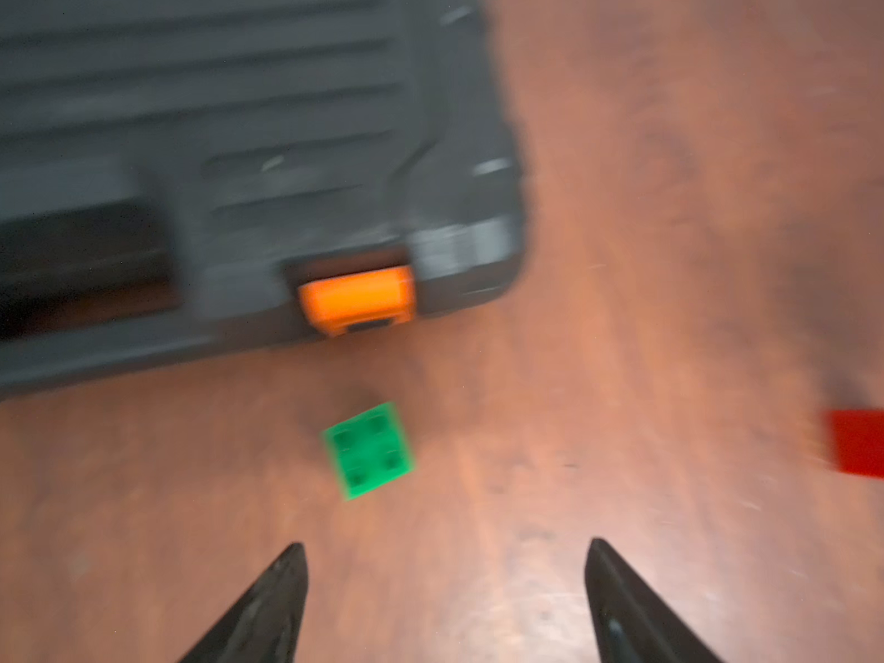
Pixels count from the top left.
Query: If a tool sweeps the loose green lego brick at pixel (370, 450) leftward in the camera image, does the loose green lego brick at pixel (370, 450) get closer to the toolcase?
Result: yes
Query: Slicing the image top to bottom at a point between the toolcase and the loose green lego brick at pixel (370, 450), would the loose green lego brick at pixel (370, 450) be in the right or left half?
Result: right
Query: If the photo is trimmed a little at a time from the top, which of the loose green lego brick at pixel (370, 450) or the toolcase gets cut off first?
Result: the toolcase
